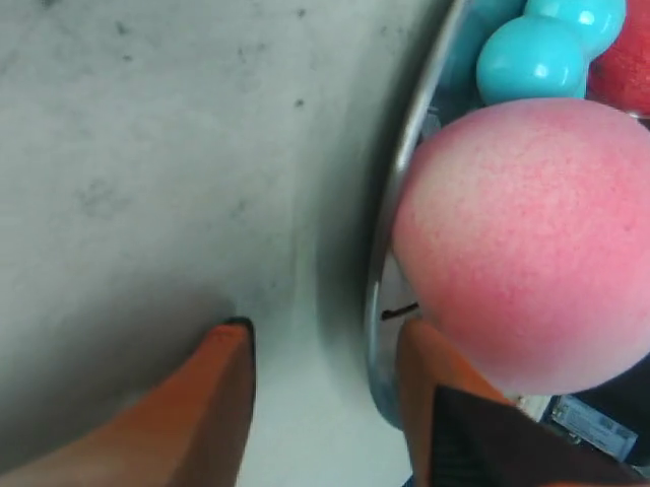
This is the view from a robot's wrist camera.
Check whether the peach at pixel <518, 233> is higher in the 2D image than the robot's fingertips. yes
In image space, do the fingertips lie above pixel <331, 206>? no
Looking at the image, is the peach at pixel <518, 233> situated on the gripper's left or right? right
